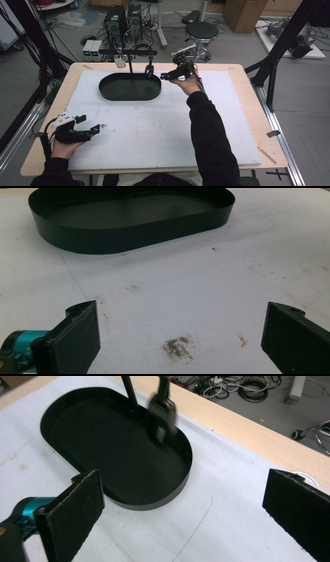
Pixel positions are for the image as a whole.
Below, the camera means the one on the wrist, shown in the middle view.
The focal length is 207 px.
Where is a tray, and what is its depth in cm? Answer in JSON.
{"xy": [101, 239], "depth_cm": 21.5}
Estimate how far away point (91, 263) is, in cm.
21.6
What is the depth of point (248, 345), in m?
0.17
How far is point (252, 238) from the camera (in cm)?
29.8
